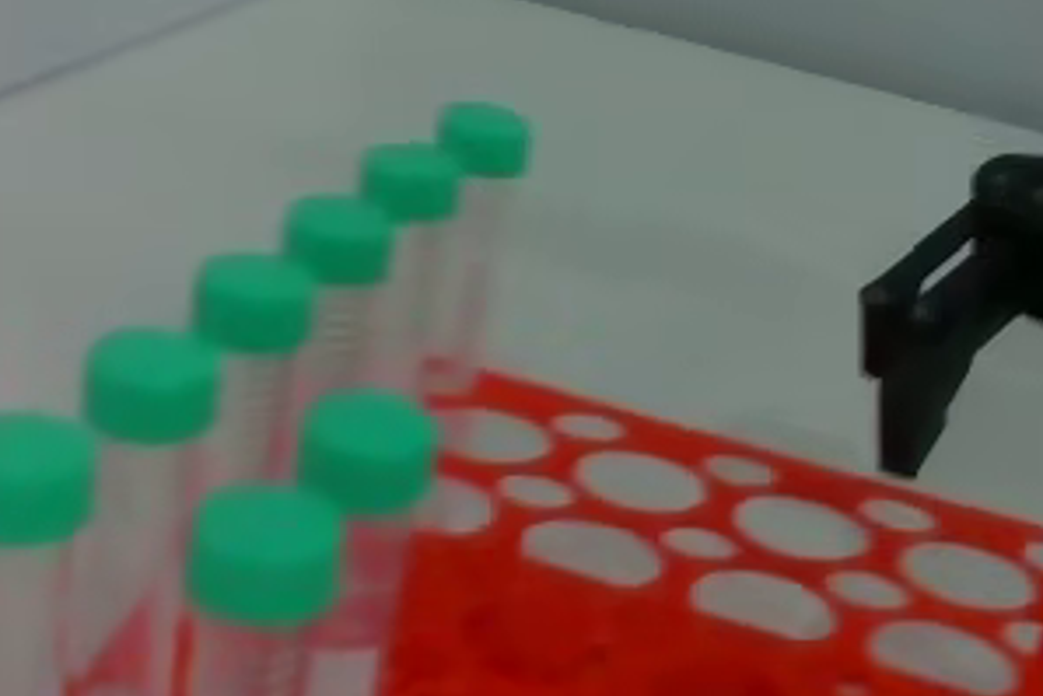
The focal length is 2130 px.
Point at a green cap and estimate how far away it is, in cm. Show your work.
Pixel: (264, 543)
Edge pixels: (190, 556), (341, 556)
Size in the image = 341 − 190 = 151 px
True size ≈ 2.0 cm
Depth = focal length × true size / size in the image = 2130 × 2.0 / 151 = 28.2 cm
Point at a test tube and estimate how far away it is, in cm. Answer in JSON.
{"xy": [22, 466], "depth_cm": 29.5}
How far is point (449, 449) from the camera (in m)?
0.47
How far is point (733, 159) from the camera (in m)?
0.82
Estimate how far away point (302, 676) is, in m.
0.30
